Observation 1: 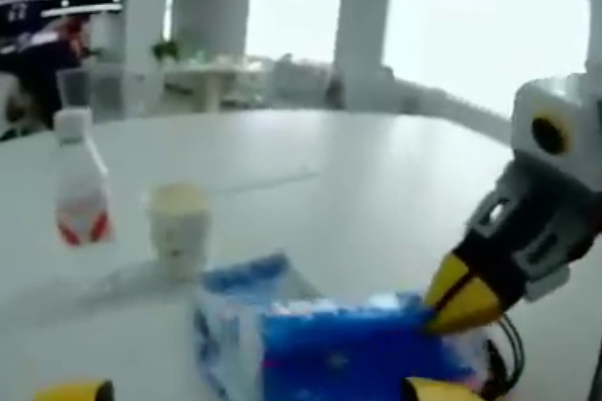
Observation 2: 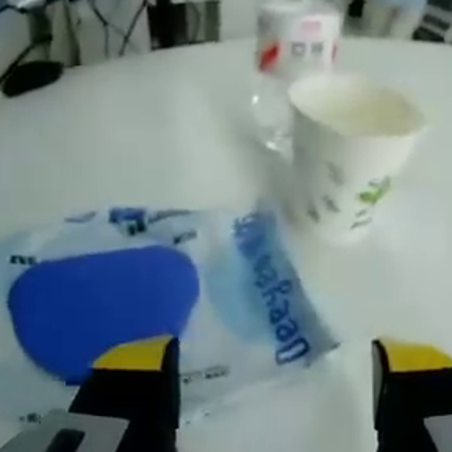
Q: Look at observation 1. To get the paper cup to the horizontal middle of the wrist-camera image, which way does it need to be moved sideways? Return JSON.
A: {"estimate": "right"}
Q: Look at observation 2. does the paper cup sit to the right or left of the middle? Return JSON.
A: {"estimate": "right"}
